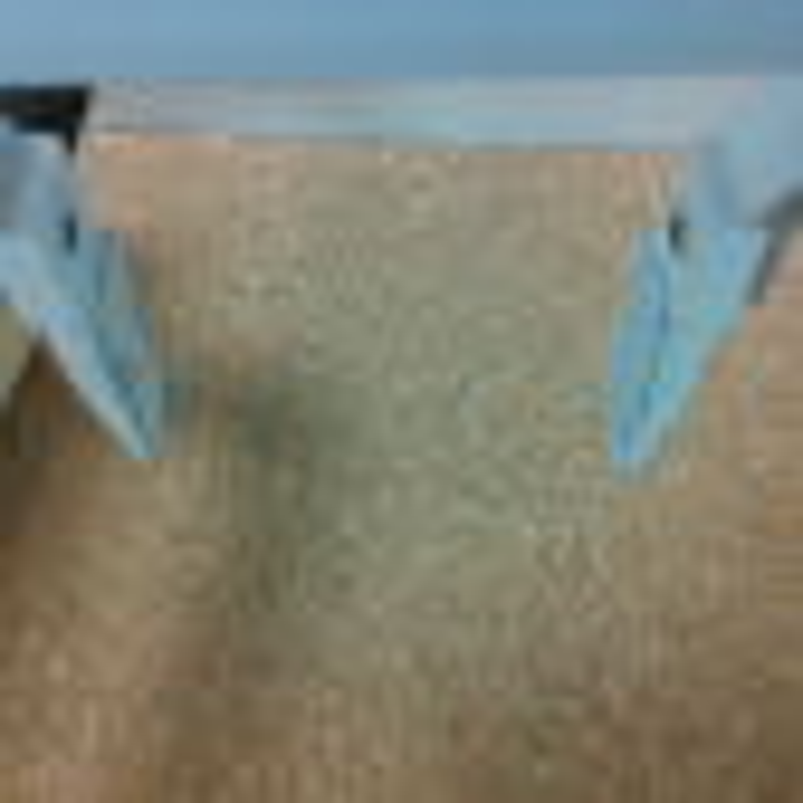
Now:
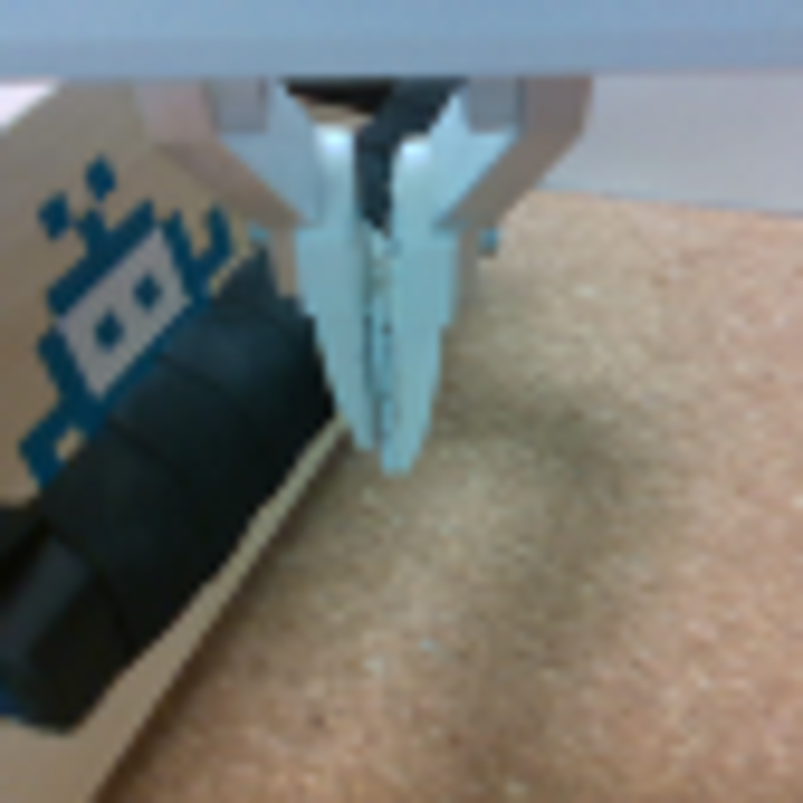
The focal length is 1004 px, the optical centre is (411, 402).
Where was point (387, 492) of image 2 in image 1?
out of view
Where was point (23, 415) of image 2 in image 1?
out of view
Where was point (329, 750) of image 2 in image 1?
out of view
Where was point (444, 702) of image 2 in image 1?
out of view
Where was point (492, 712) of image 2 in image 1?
out of view
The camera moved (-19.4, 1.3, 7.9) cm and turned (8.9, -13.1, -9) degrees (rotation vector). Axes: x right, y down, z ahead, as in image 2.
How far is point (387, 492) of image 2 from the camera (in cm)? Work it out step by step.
Match in image 1: out of view, so can't triangulate
Depth ≈ 35.4 cm
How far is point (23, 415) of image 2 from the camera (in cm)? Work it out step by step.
Match in image 1: out of view, so can't triangulate
Depth ≈ 18.3 cm
